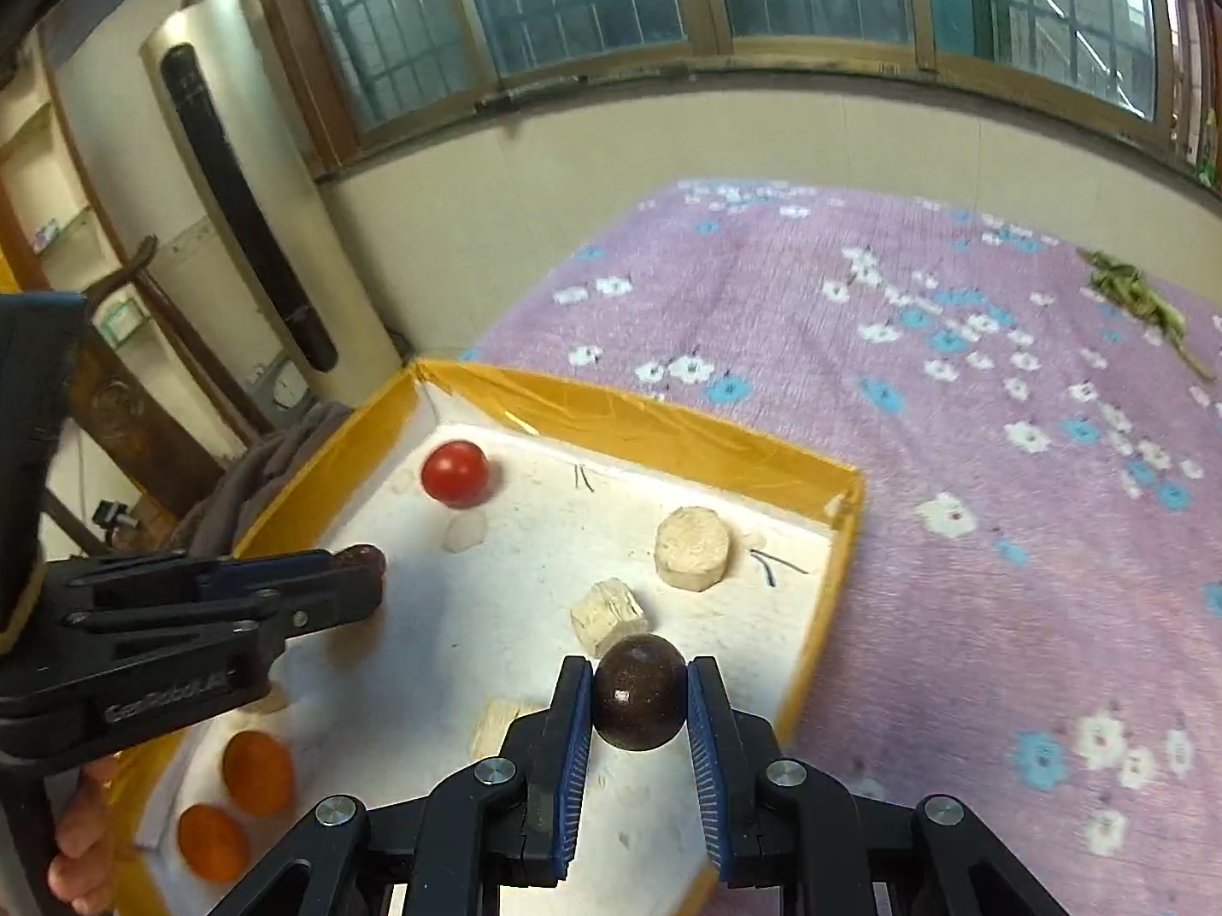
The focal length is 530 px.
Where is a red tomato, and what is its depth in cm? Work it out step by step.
Position in the image: (454, 477)
Edge pixels: (442, 502), (472, 442)
Apparent size = √((472 - 442)² + (502 - 442)²) = 67 px
Real size ≈ 3.0 cm
Depth = focal length × real size / apparent size = 530 × 3.0 / 67 = 23.7 cm
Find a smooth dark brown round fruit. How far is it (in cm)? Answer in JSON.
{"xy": [643, 677], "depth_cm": 11.3}
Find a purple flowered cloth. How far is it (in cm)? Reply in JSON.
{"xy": [1075, 635], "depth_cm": 14.8}
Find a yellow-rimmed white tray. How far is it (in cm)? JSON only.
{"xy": [387, 696], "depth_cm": 18.7}
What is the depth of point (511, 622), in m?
0.20
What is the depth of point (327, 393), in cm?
159.8
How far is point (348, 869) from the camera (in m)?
0.05
